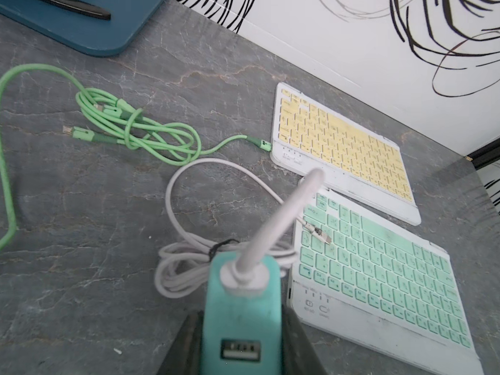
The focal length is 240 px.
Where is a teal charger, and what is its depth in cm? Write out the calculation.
Location: (241, 335)
Edge pixels: (203, 322), (281, 327)
Size in the image = √((281 - 203)² + (327 - 322)²) = 78 px
Real size ≈ 2.5 cm
Distance from the camera = focal length · real size / size in the image = 240 · 2.5 / 78 = 7.7 cm
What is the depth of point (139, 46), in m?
0.291
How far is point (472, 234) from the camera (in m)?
0.402
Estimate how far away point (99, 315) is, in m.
0.160
